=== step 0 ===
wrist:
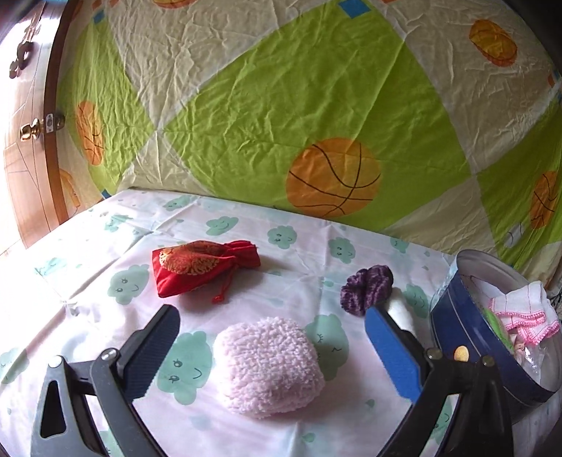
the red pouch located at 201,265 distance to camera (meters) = 0.206
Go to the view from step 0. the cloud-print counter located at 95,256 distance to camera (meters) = 0.220
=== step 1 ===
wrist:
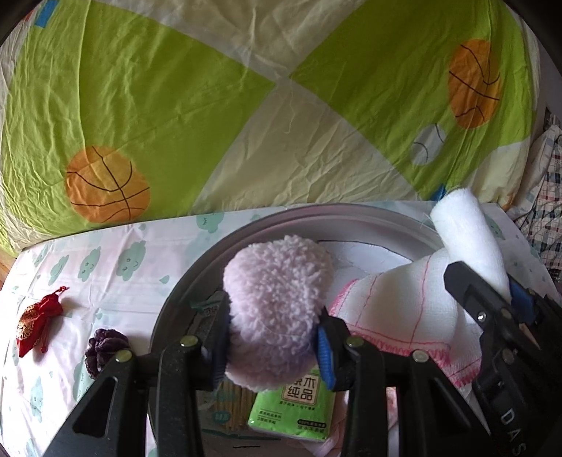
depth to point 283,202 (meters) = 0.320
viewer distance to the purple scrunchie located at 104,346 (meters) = 0.131
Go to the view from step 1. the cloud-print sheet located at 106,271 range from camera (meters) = 0.236
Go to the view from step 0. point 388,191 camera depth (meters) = 0.332
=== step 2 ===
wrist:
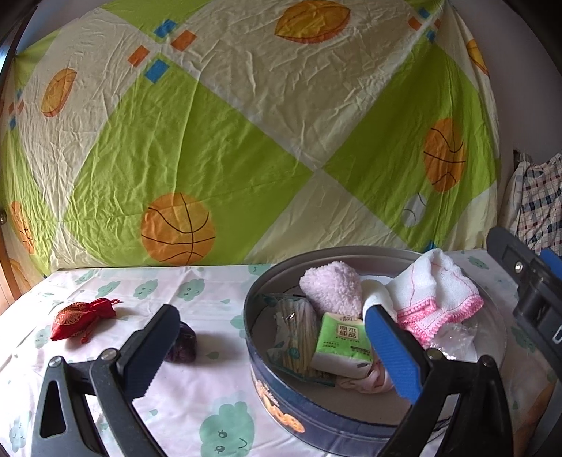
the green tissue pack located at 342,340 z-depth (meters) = 0.167
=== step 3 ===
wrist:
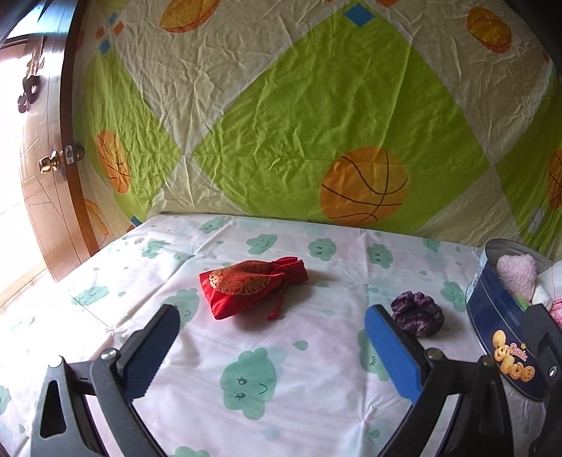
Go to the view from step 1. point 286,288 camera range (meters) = 0.097
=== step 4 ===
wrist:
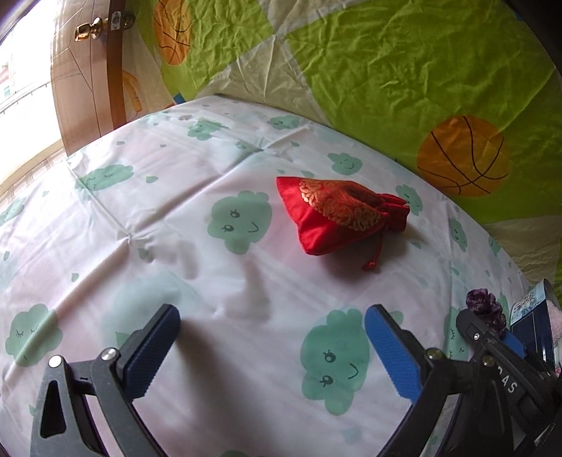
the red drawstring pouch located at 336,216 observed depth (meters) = 0.148
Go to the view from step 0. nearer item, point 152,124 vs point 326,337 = point 326,337
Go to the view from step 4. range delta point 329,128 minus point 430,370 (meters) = 0.273
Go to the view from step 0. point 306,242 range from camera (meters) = 0.330
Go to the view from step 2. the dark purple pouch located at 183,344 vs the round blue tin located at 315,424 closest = round blue tin
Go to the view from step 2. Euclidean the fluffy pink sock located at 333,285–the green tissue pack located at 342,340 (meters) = 0.058
